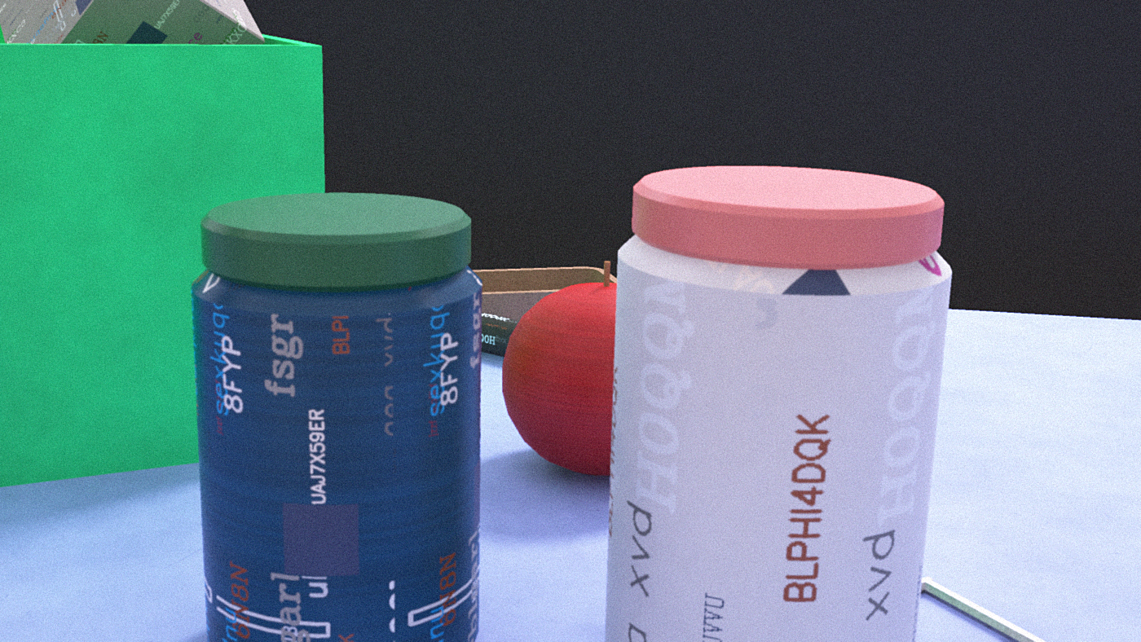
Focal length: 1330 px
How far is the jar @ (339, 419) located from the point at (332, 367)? 1.4 centimetres
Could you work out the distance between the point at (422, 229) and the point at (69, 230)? 22.2 centimetres
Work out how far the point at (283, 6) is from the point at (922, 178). 51.3 centimetres
